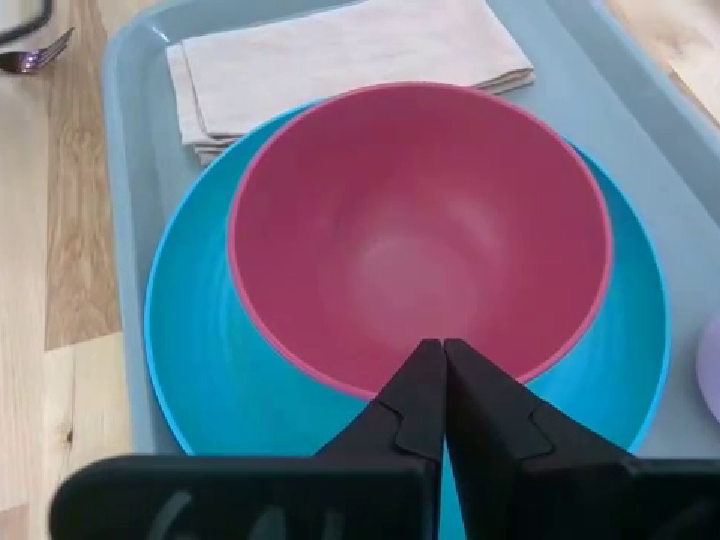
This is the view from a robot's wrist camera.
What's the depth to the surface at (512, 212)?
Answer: Approximately 22.4 cm
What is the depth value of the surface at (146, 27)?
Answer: Approximately 36.2 cm
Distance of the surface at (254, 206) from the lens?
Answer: Approximately 20.0 cm
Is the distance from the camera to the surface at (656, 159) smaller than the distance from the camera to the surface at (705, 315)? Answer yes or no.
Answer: No
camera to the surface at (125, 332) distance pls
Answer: Approximately 24.8 cm
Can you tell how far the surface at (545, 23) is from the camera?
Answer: Approximately 37.6 cm
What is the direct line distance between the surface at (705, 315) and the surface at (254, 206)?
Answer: Approximately 24.5 cm
